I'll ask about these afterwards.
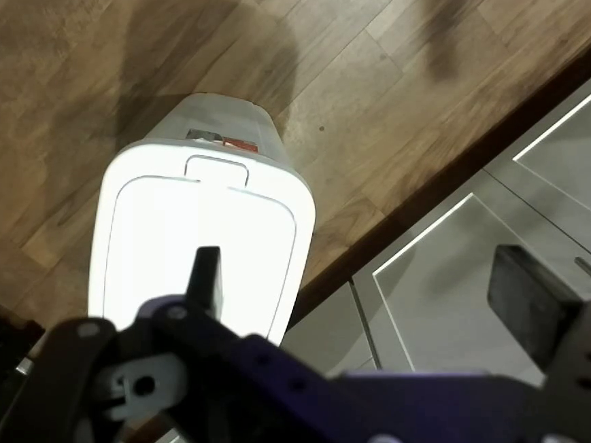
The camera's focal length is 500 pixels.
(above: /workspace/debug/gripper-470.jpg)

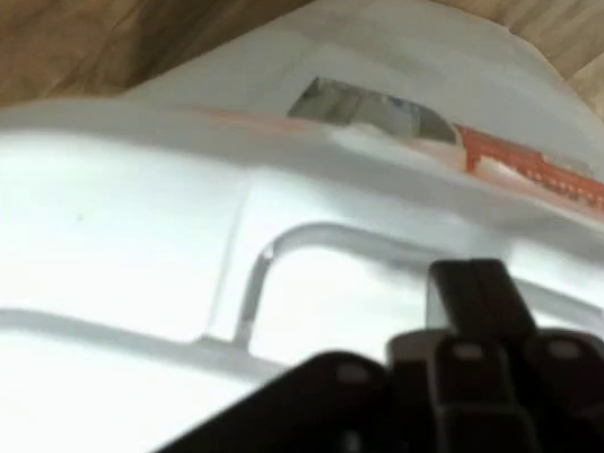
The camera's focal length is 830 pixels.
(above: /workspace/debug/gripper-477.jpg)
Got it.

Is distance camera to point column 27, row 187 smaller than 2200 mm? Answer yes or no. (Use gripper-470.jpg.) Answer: Yes
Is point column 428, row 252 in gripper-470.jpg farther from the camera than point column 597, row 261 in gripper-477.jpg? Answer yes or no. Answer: Yes
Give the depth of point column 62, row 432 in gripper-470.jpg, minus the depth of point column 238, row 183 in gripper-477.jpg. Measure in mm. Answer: -99 mm
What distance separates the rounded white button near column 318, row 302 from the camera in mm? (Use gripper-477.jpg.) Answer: Around 176 mm
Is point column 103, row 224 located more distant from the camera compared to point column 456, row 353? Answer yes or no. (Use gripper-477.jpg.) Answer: Yes
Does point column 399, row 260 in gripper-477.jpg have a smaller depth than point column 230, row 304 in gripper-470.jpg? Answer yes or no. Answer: Yes
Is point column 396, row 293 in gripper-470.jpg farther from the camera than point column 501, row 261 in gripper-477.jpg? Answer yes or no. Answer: Yes
